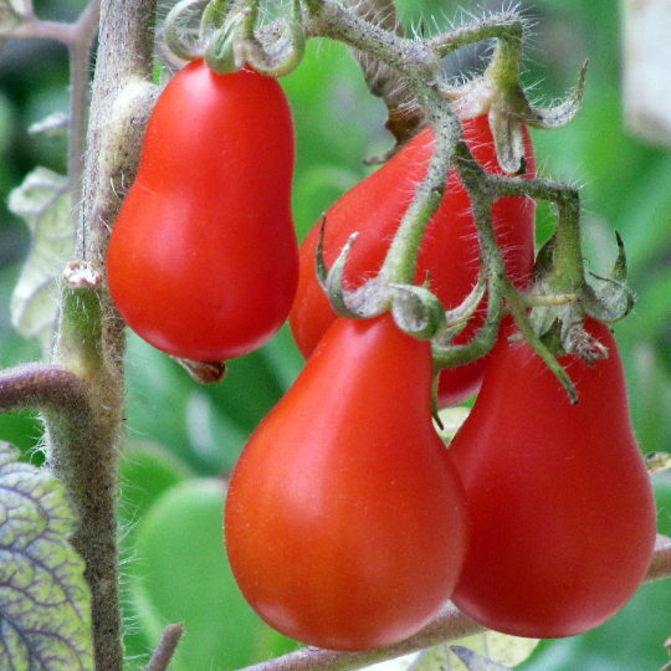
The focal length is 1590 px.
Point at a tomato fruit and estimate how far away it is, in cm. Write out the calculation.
Pixel: (349, 496)
Edges: (332, 648), (372, 319)
Apparent size = √((372 − 332)² + (648 − 319)²) = 331 px
Real size ≈ 4.6 cm
Depth = focal length × real size / apparent size = 1590 × 4.6 / 331 = 22.1 cm
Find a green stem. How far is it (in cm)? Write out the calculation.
Pixel: (423, 199)
Edges: (395, 281), (447, 104)
Apparent size = √((447 − 395)² + (281 − 104)²) = 184 px
Real size ≈ 2.6 cm
Depth = focal length × real size / apparent size = 1590 × 2.6 / 184 = 22.5 cm
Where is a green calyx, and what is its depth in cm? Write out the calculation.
Pixel: (575, 305)
Edges: (537, 334), (625, 265)
Apparent size = √((625 − 537)² + (334 − 265)²) = 112 px
Real size ≈ 1.7 cm
Depth = focal length × real size / apparent size = 1590 × 1.7 / 112 = 24.1 cm
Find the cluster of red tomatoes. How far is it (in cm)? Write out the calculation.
Pixel: (367, 395)
Edges: (153, 117), (570, 634)
Apparent size = √((570 − 153)² + (634 − 117)²) = 664 px
Real size ≈ 9.5 cm
Depth = focal length × real size / apparent size = 1590 × 9.5 / 664 = 22.7 cm
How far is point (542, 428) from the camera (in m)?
0.235
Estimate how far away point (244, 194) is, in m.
0.228
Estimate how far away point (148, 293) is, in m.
0.227
